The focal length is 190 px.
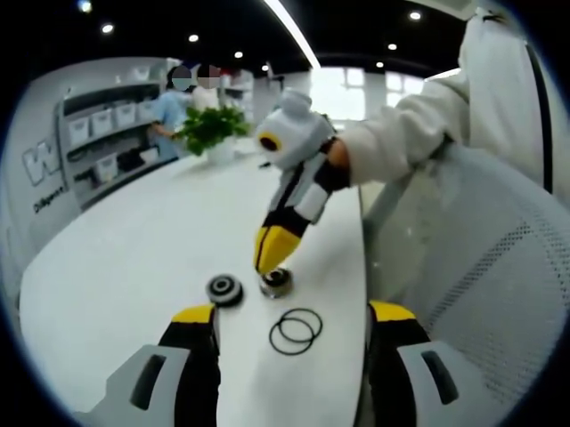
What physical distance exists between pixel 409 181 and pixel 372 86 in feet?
16.443

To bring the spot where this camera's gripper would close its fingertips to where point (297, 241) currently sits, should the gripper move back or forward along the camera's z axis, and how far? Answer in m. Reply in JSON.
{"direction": "forward", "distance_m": 0.062}

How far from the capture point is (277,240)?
0.563 feet

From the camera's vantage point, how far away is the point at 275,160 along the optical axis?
8.61 inches

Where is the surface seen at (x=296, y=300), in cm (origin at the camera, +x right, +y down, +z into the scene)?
(0.8, 9.3, 20.3)

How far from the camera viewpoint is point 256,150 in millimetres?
1074

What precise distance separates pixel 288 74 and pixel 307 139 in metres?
5.275

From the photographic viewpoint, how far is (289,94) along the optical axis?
168 mm

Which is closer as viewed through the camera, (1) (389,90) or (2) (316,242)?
(2) (316,242)

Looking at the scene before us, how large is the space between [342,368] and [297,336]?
0.056m

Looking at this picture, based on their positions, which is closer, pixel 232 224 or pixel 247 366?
pixel 247 366

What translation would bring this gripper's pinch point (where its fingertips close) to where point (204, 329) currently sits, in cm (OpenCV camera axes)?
(-4.3, -0.7, -4.4)

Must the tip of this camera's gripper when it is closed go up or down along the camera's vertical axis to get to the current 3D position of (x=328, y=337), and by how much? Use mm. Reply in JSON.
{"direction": "down", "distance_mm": 59}

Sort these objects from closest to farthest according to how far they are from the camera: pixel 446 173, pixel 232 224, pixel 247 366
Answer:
pixel 247 366
pixel 446 173
pixel 232 224

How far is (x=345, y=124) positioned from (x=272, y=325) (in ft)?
15.827

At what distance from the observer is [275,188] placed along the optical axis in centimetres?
50.6

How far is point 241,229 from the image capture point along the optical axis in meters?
0.338

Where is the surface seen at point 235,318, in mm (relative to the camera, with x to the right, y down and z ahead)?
(-59, 110, 181)

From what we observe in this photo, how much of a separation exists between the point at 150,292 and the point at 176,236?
14.4 centimetres

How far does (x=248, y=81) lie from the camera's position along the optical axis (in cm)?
366.9

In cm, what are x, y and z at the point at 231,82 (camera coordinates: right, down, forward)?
(-126.6, -296.7, 318.9)

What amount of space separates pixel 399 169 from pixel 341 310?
0.637ft

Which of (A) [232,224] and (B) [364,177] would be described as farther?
(A) [232,224]

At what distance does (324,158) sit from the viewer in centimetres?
18.3

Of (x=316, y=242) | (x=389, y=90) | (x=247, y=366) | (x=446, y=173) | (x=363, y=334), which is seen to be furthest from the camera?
(x=389, y=90)

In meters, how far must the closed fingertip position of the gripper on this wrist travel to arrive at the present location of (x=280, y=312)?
0.086

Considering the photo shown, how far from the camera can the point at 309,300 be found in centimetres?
20.2
